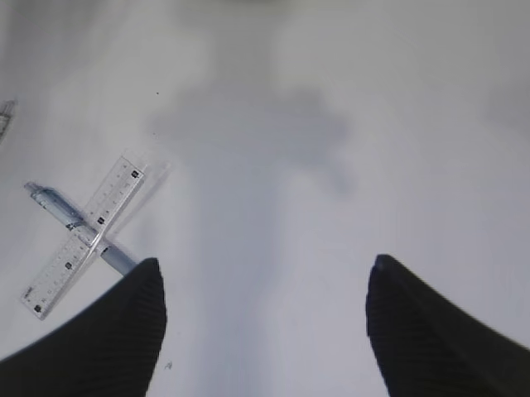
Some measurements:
[request] need to line up on the ruler located at (x=41, y=295), how much each way
Roughly is fine. Reply in plain English.
[reply] Slide 19 cm to the left and 16 cm down.
[request] Find the depth of the ruler located at (x=41, y=295). Roughly is fine. Reply in plain English.
[reply] 36 cm.
